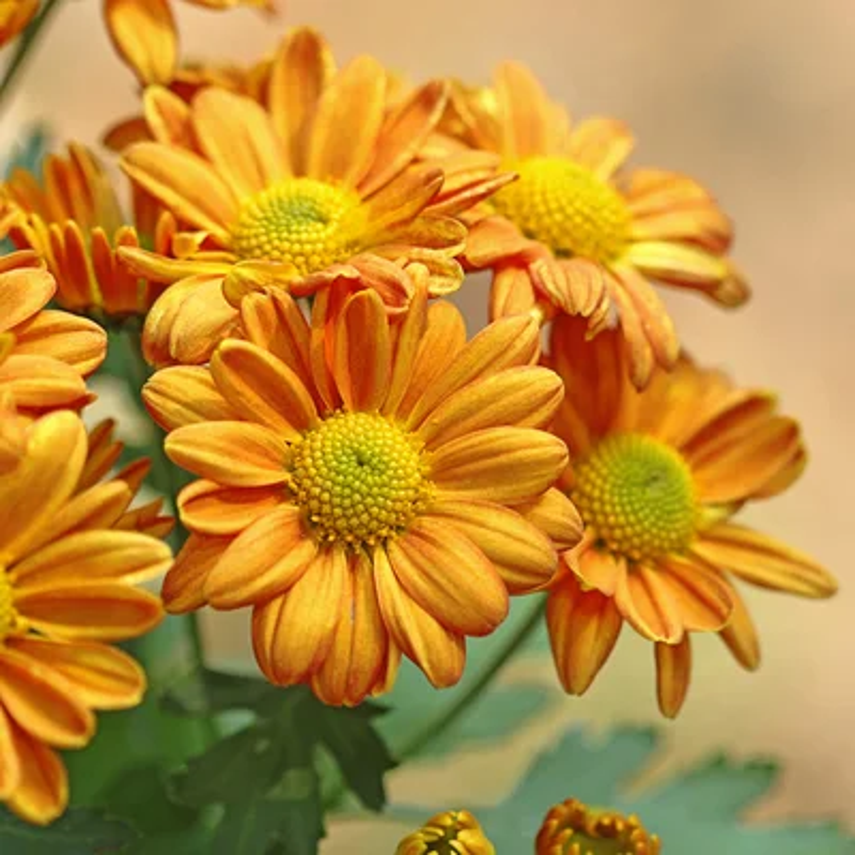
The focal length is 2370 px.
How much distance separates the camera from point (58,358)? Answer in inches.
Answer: It's about 10.3in away.
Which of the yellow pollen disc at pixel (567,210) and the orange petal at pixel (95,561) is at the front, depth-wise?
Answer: The orange petal, it seems.
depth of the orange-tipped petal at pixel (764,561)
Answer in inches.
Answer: That's 12.0in.
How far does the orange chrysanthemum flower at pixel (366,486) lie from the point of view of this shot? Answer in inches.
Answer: The camera is 10.6in from the orange chrysanthemum flower at pixel (366,486).
